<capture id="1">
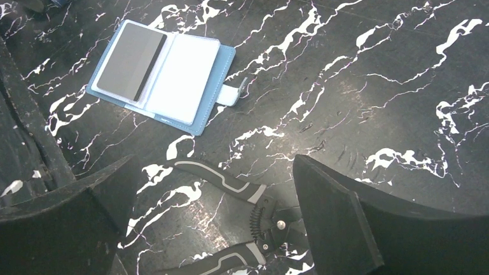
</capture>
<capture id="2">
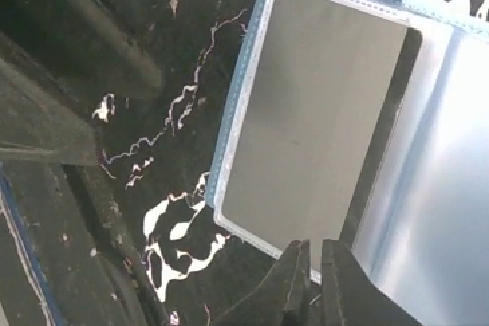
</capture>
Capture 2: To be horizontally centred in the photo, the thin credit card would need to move left.
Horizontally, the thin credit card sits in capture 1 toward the left.
